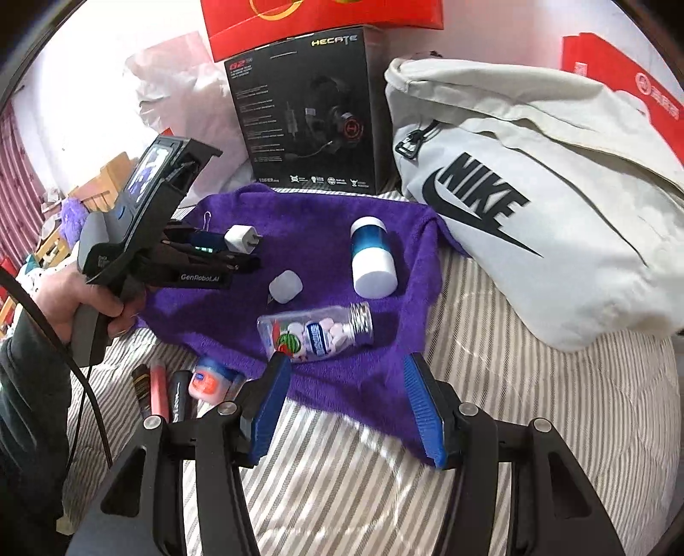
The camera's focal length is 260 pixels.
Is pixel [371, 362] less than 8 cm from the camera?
Nope.
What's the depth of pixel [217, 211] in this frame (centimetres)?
It's 33.2 cm away.
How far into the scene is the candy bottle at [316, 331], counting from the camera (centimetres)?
I'd estimate 17.4 cm.
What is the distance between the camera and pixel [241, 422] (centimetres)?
The camera is 7.1 cm from pixel [241, 422].
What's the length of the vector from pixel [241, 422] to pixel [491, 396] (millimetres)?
Around 168 mm.
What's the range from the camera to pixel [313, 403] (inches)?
Maybe 6.5 in.
